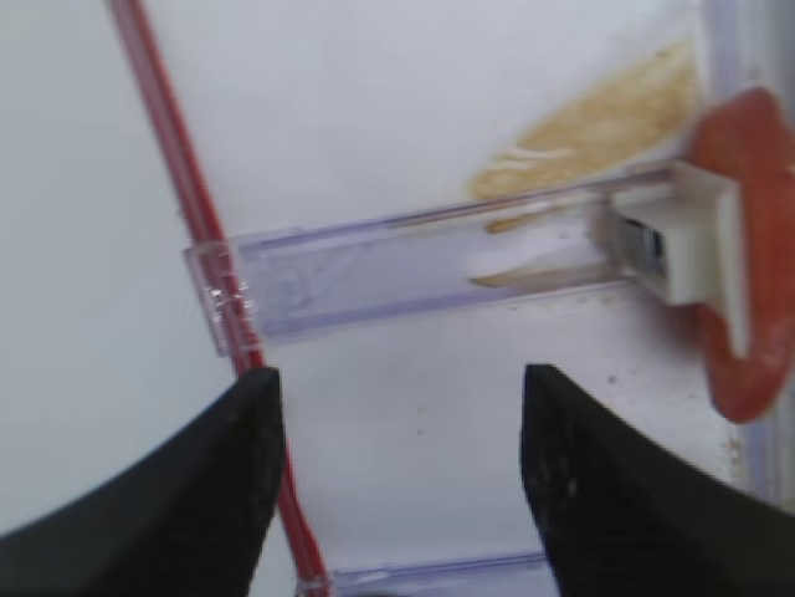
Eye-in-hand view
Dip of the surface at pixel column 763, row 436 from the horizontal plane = 0°
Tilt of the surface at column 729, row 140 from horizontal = 80°
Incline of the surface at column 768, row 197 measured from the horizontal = 34°
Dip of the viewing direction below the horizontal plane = 69°
